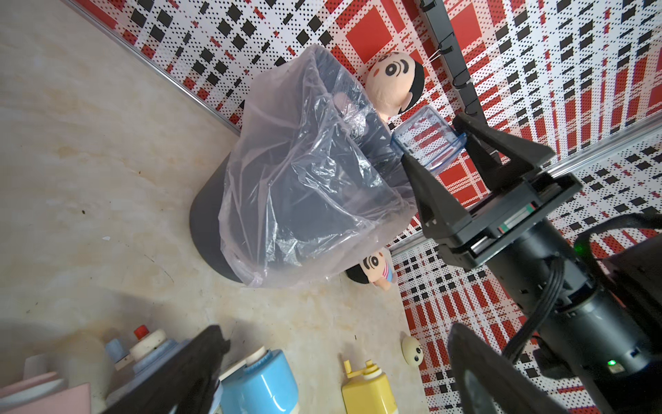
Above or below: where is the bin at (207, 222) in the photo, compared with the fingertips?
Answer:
Above
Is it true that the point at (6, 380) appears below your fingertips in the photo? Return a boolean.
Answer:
True
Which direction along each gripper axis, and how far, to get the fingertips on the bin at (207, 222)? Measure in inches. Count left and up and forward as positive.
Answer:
[+6.9, -3.0, +8.4]
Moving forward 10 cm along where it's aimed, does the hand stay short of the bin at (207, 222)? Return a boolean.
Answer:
True
